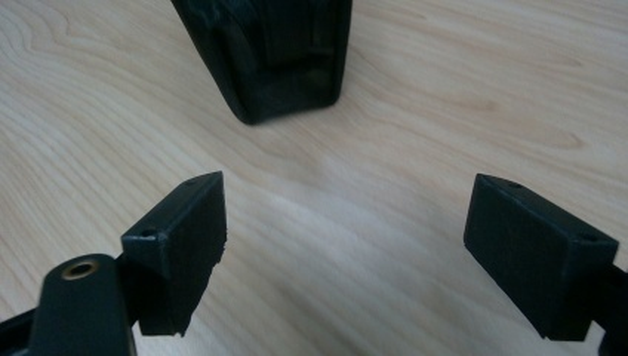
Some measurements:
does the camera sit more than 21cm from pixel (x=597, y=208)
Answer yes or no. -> No.
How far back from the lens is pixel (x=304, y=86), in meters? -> It's 0.161m away.
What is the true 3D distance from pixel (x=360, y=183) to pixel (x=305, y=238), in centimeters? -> I get 3.7cm.
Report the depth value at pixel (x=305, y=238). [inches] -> 5.3in.
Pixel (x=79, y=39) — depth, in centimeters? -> Roughly 24.2cm.
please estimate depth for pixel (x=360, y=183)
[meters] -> Maybe 0.149m.
